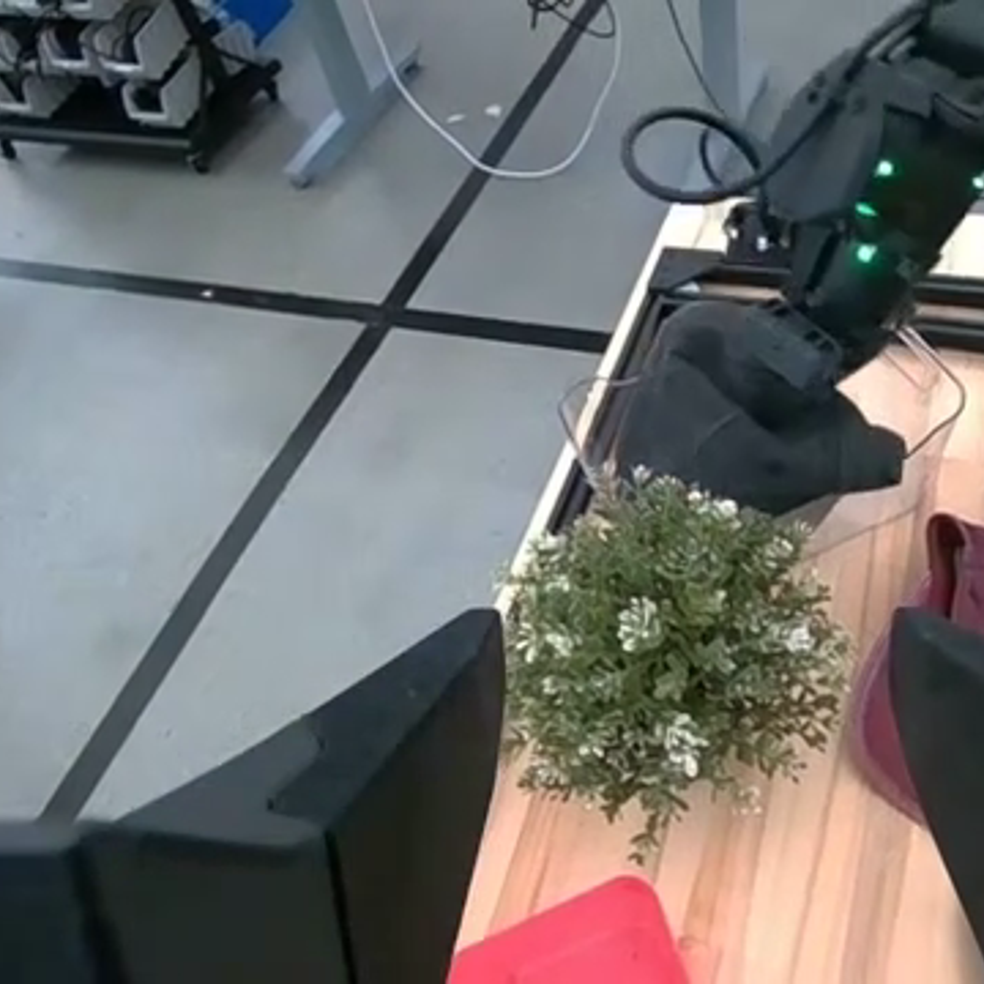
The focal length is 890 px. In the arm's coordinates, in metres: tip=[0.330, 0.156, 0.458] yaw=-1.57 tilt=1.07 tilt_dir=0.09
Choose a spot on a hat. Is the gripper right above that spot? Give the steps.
Hat: pixel (758, 425)
Where the gripper would land: below the image
Gap right in the image ≈ 0.024 m
Gap up in the image ≈ 0.327 m
Image right, in the arm's axes = (cos(yaw), sin(yaw)) = (cos(-1.57), sin(-1.57)) = (0.001, -1.000)
Image up, in the arm's axes = (-sin(yaw), cos(yaw)) = (1.000, 0.001)
Move = gap right · image right + gap up · image up = 0.024 · (0.001, -1.000) + 0.327 · (1.000, 0.001) = (0.327, -0.024) m
Goal = tip + move = (0.330, 0.156) + (0.327, -0.024) = (0.657, 0.132) m
Length of the move = √(0.327² + (-0.024)²) = 0.328 m
Lined up (within 0.02 m)? 0.328 ≥ 0.02, so no
